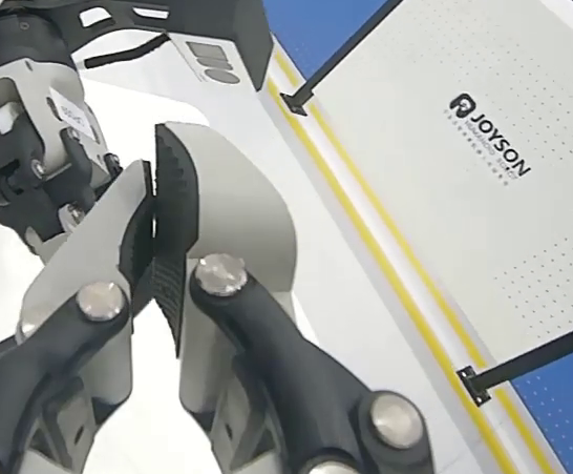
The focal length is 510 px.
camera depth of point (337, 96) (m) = 1.82
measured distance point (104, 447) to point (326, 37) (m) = 1.72
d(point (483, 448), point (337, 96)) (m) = 1.26
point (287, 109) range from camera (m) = 1.94
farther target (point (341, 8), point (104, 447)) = point (341, 8)
